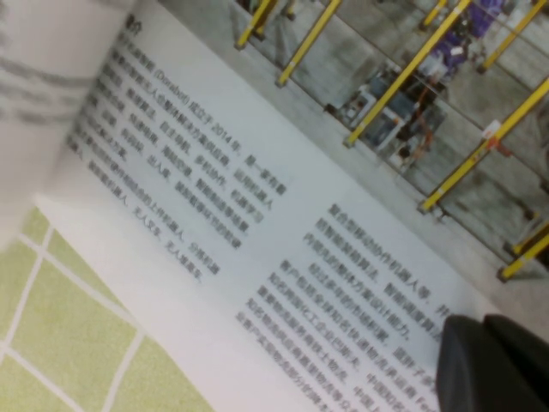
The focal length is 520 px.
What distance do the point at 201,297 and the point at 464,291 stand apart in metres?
0.074

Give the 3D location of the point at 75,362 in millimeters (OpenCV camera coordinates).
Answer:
(-66, 49, 176)

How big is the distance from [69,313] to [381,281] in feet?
0.348

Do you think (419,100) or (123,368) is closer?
(419,100)

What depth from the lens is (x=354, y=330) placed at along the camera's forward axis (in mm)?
139

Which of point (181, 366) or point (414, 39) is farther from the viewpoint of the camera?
point (181, 366)

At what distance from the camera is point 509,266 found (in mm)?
125

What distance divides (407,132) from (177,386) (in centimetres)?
10.2

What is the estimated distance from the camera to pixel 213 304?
0.154m

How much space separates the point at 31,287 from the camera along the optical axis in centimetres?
18.2

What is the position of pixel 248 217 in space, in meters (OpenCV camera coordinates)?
(-0.007, 0.000, 0.149)

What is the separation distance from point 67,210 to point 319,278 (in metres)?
0.088

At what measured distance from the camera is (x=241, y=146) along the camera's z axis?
14.9 centimetres

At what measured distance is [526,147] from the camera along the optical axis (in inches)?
4.83

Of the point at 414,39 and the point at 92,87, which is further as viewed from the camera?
the point at 92,87

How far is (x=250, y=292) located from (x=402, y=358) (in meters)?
0.045

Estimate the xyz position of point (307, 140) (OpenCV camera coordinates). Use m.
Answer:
(0.009, -0.021, 0.142)

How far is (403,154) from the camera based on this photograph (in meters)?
0.133

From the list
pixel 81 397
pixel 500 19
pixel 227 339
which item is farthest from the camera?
pixel 81 397

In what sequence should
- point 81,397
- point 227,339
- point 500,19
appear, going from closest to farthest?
point 500,19 → point 227,339 → point 81,397

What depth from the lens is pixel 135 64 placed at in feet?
0.526

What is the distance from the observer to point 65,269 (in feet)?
0.577

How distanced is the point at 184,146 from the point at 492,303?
94 millimetres
